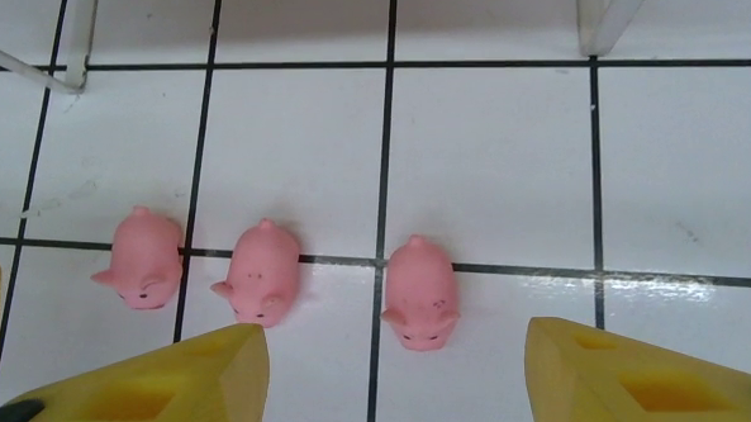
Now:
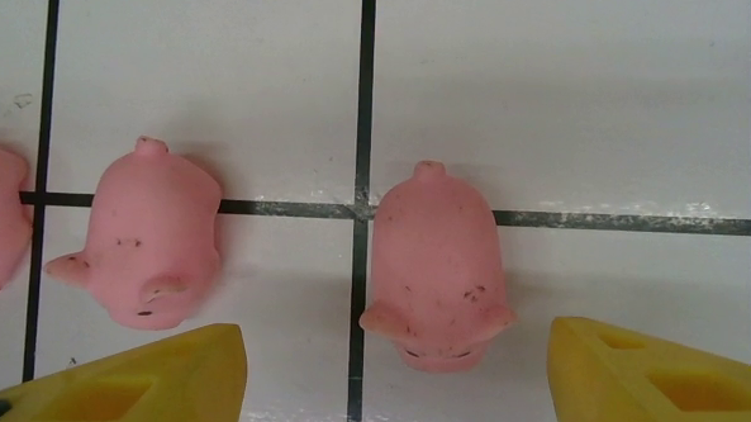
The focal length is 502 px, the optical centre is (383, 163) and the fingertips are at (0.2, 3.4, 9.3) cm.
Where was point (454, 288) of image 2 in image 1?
[428, 300]
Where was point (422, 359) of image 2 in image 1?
[412, 340]
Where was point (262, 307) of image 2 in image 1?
[320, 316]
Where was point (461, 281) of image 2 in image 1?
[432, 297]
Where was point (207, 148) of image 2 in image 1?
[290, 224]
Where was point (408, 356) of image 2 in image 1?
[404, 340]
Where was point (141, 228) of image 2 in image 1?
[261, 268]
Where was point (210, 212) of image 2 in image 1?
[295, 261]
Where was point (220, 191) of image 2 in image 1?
[299, 249]
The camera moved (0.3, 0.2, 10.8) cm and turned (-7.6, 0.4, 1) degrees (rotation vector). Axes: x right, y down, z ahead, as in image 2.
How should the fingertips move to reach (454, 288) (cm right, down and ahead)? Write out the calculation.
Match in image 1: (428, 300)
Lens distortion: small
Corrected for the turn = (428, 300) rotated by (7.6, -0.4, -1) degrees = (425, 230)
Shift in y = 230 - 288 = -58 px
Pixels from centre = 230 - 163 = 67 px
Depth = (focal length · move down - pixels from centre · move ahead) / shift = (502 · 0.2 - 67 · 10.8) / (-58) = (100.4 - 723.6) / (-58) = -623.2 / (-58) = 10.7 cm
Right of the camera = (x - centre x) · depth / focal length = (454 - 383) · 10.7 / 502 = 1.5 cm
Down from the camera = (y - centre y) · depth / focal length = (288 - 163) · 10.7 / 502 = 2.7 cm
From the fingertips = (right, down, depth) - fingertips = (1.5, 2.7, 10.7) - (0.2, 3.4, 9.3) = (1.3, -0.7, 1.4) cm
Between the fingers? no
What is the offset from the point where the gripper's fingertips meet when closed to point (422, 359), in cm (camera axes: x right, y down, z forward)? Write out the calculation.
Match in image 1: (412, 340)
Lens distortion: small
Corrected for the turn = (412, 340) rotated by (7.6, -0.4, -1) degrees = (410, 268)
Shift in y = 268 - 359 = -91 px
Pixels from centre = 268 - 163 = 105 px
Depth = (focal length · move down - pixels from centre · move ahead) / shift = (502 · 0.2 - 105 · 10.8) / (-91) = (100.4 - 1134) / (-91) = -1033.6 / (-91) = 11.4 cm
Right of the camera = (x - centre x) · depth / focal length = (422 - 383) · 11.4 / 502 = 0.9 cm
Down from the camera = (y - centre y) · depth / focal length = (359 - 163) · 11.4 / 502 = 4.5 cm
From the fingertips = (right, down, depth) - fingertips = (0.9, 4.5, 11.4) - (0.2, 3.4, 9.3) = (0.7, 1.1, 2.1) cm
Between the fingers? maybe
